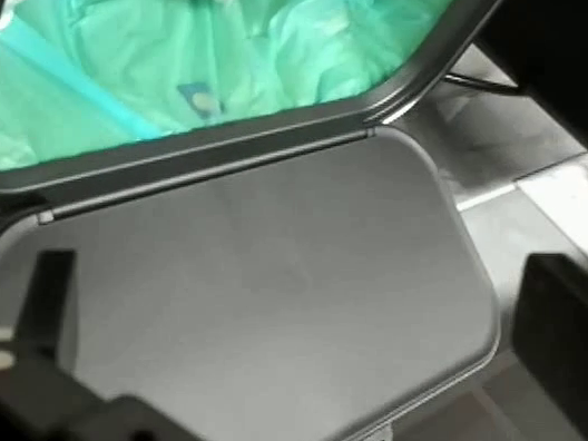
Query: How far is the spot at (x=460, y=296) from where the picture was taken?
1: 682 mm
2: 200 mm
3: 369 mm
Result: 3: 369 mm
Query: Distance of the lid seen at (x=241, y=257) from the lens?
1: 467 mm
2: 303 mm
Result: 2: 303 mm
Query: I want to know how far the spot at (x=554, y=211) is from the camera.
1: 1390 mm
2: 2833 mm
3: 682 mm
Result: 3: 682 mm
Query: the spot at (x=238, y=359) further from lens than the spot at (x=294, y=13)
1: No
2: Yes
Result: 1: No
